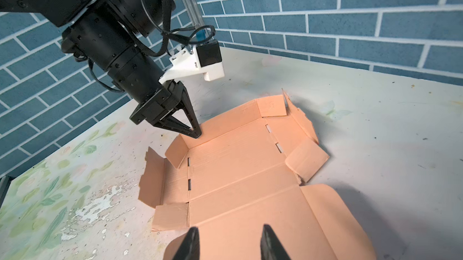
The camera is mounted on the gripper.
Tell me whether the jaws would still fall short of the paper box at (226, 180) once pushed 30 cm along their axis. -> no
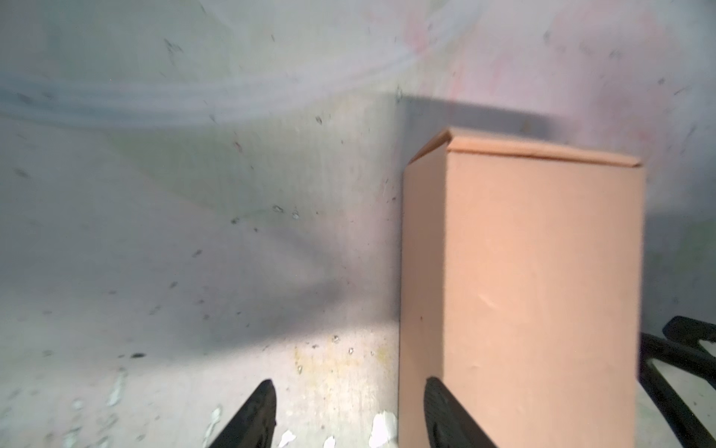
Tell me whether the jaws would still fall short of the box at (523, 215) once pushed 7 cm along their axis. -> no
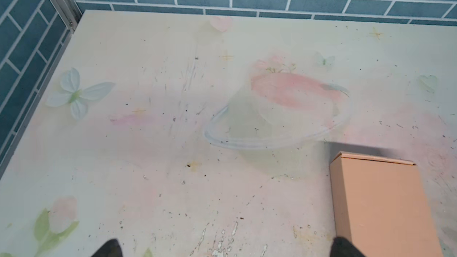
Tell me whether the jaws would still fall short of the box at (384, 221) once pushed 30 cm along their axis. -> no
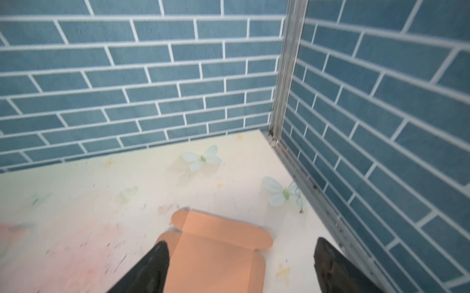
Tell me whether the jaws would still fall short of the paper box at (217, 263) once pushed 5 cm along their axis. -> yes
